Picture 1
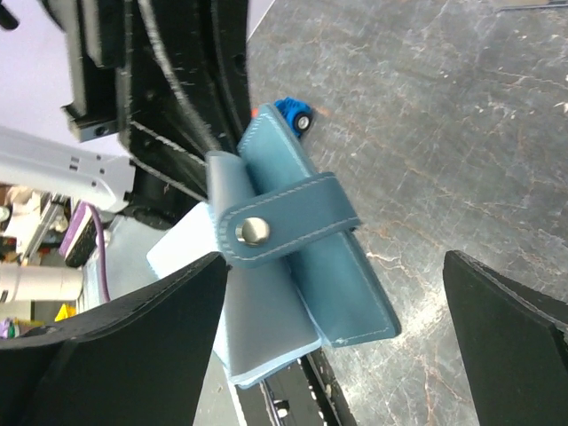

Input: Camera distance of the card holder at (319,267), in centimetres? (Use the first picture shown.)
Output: around 15.0 cm
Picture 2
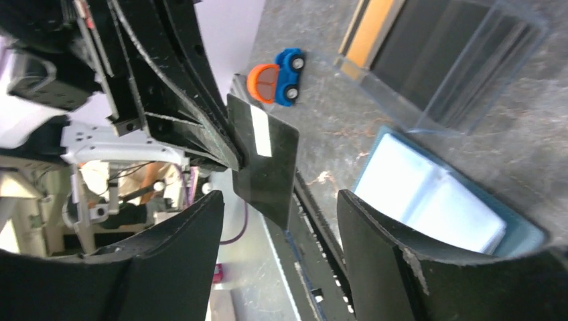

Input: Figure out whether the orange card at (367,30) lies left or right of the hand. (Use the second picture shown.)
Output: right
